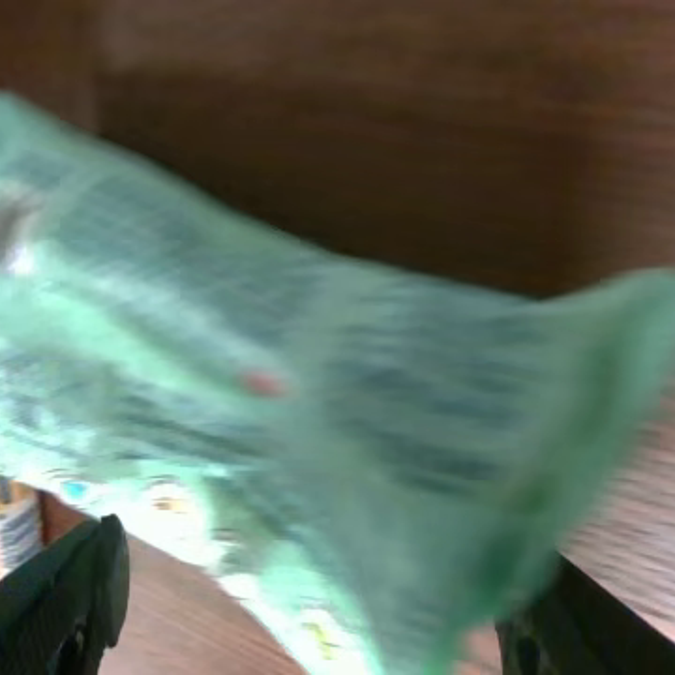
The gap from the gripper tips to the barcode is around 9 centimetres.
